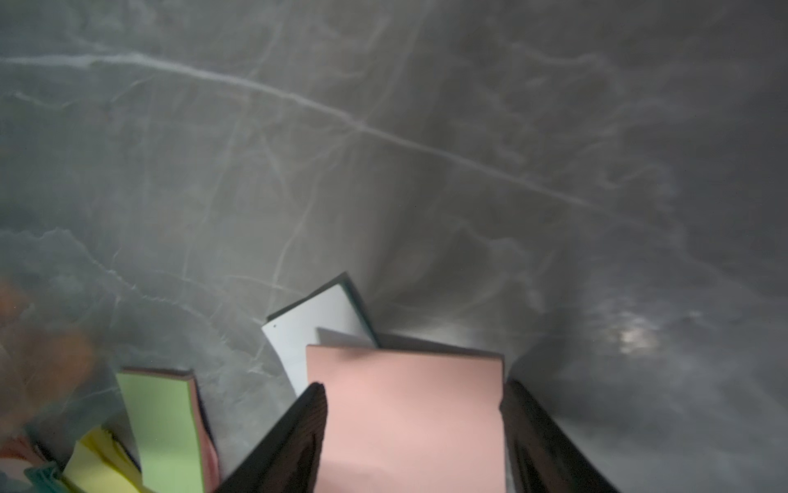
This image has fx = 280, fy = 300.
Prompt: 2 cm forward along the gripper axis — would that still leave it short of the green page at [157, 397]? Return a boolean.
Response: true

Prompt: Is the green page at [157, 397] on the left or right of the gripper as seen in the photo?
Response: left

